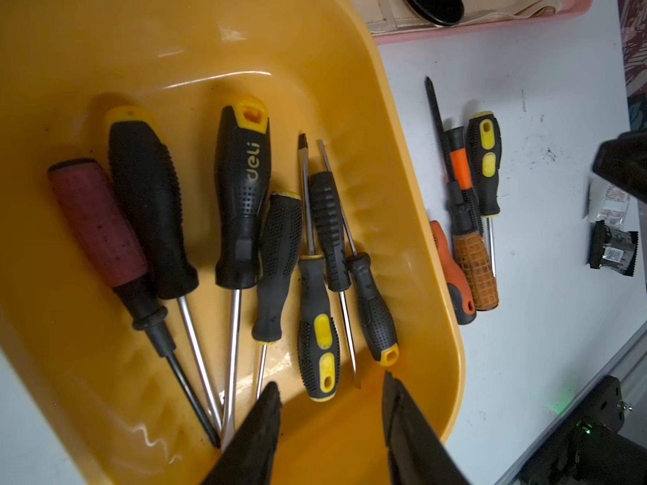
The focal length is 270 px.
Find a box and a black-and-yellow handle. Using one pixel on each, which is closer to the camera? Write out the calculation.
Box: pixel (197, 51), depth ≈ 13.5 cm
Black-and-yellow handle: pixel (320, 336), depth ≈ 16.3 cm
Comparison: 13.5 < 16.3
Answer: box
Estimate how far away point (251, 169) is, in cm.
13.7
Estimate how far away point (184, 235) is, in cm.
15.2
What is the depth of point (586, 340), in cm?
34.0
